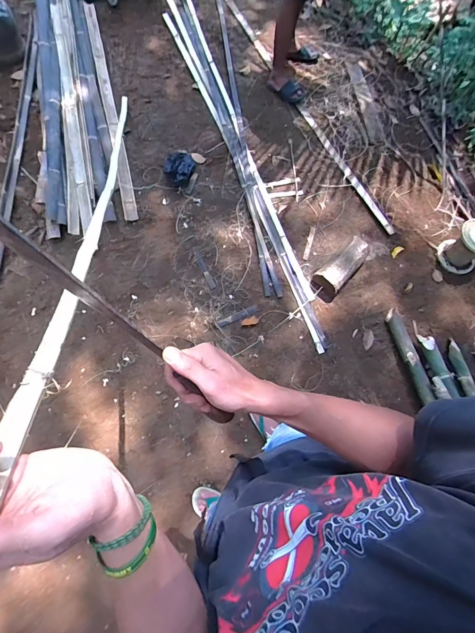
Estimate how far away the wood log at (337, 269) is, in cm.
168.4
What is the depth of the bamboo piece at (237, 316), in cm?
163.8
